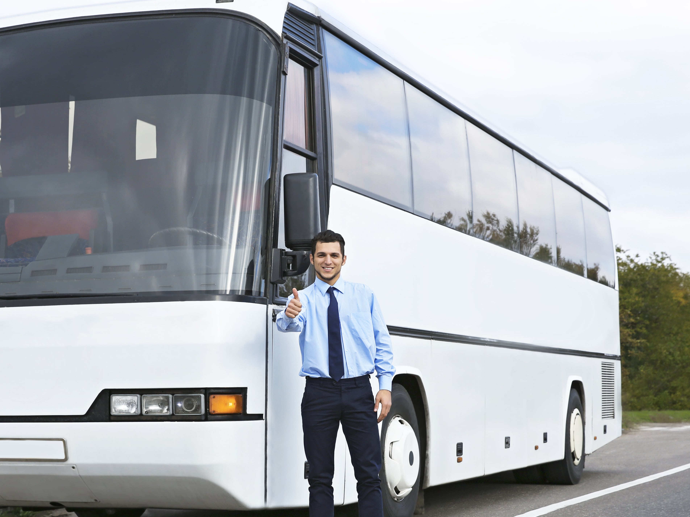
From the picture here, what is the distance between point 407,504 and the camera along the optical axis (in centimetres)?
845

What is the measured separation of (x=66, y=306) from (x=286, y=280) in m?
1.34

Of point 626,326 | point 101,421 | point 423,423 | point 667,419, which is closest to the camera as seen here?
point 101,421

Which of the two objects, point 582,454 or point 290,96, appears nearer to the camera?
point 290,96

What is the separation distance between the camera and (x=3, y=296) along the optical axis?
6.37m

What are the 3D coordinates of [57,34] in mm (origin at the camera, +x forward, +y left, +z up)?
(6968, 1844, 1442)

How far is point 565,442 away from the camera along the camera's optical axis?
13367 mm

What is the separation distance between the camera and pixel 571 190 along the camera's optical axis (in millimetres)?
14959

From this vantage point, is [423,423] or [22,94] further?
[423,423]

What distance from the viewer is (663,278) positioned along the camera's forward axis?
207 ft

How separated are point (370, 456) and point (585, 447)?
27.7 ft

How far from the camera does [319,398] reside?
6.44 meters

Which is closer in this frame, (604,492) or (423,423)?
(423,423)

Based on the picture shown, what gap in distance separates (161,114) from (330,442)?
7.23 ft

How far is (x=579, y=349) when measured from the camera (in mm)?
14262

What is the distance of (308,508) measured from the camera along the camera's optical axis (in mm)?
6833

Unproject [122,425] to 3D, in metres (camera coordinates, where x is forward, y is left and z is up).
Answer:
(6.07, 1.25, -0.94)

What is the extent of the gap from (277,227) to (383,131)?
2.27 metres

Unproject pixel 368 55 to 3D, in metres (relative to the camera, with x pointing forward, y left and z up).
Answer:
(8.43, -0.18, 1.55)

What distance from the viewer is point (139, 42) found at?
6767 mm

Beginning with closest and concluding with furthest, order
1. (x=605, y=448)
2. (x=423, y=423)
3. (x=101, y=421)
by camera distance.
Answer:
(x=101, y=421) → (x=423, y=423) → (x=605, y=448)

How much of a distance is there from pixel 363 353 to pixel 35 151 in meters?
2.38

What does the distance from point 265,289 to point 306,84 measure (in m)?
1.59
